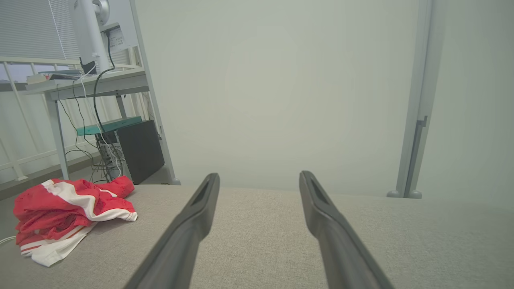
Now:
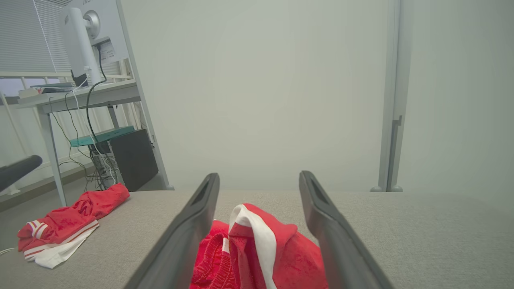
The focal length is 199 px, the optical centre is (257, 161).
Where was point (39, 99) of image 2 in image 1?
[46, 86]
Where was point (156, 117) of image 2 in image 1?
[164, 107]
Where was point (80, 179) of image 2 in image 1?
[87, 168]
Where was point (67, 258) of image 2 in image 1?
[65, 256]
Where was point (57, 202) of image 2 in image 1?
hidden
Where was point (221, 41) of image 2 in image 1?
[236, 29]
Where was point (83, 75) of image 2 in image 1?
[92, 63]
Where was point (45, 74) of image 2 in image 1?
[55, 61]
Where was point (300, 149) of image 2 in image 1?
[314, 148]
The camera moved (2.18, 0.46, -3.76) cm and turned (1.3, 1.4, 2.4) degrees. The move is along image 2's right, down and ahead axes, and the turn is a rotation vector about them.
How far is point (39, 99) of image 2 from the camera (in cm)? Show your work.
In image 1: (46, 86)
Lens distortion: too large to triangulate
Depth: about 111.6 cm
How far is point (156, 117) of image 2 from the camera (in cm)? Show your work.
In image 1: (164, 107)
Lens distortion: small
With the camera's turn undone = (164, 107) rotated by (-1.3, -1.4, -2.4) degrees = (156, 115)
Shift in y = 115 - 117 = -2 px, too small to triangulate
Depth: about 90.4 cm
